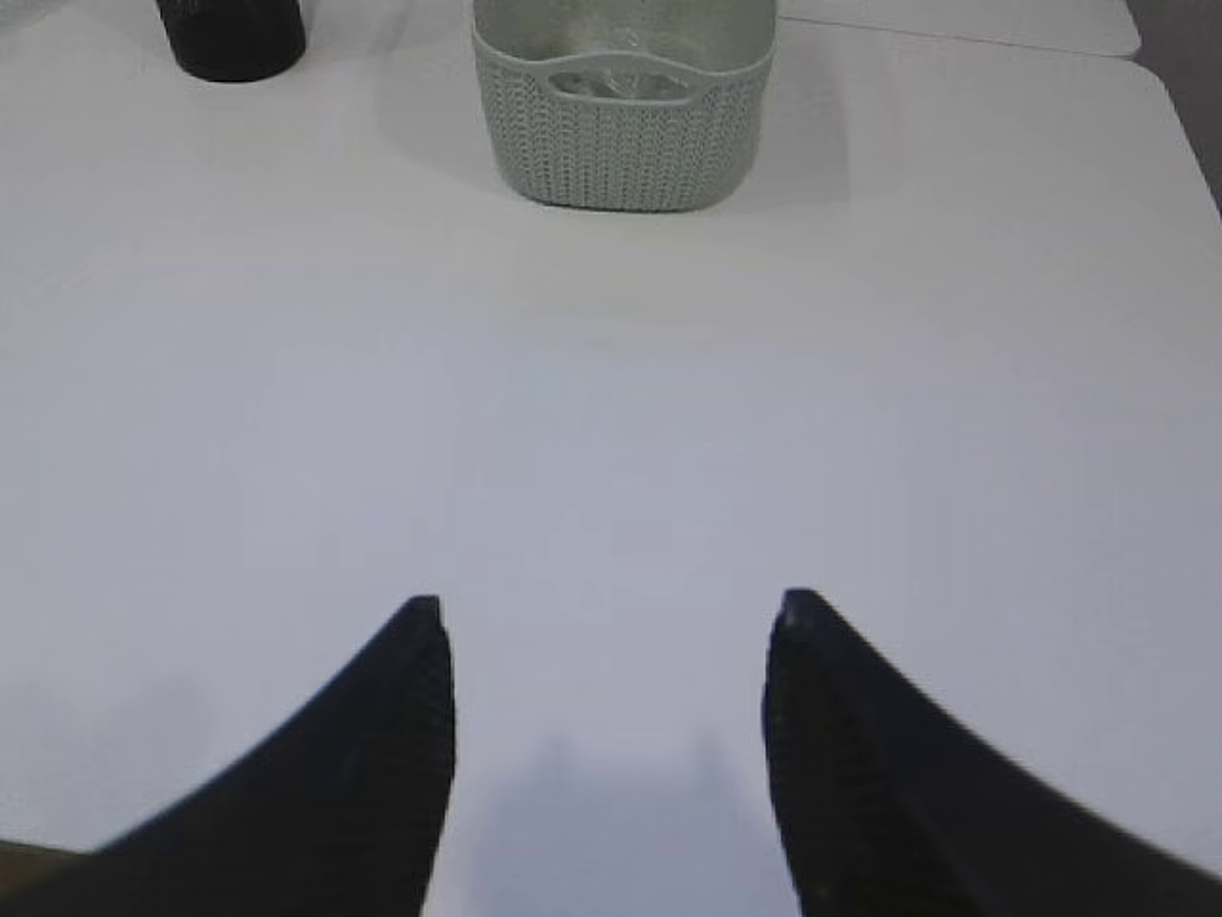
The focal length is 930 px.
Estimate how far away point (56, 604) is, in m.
0.353
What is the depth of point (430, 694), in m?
0.103
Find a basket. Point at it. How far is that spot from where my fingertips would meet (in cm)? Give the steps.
Where the fingertips would meet: at (605, 617), depth ≈ 12.1 cm
Basket: at (621, 115), depth ≈ 44.6 cm
Ahead = object depth - fingertip depth = 44.6 - 12.1 = 32.5 cm
Right of the fingertips ≈ 0.5 cm
Down from the fingertips ≈ -17.0 cm
Total distance = √(ahead² + right² + down²) = √(32.5² + 0.5² + (-17.0)²) = 36.7 cm
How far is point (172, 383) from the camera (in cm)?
42.0
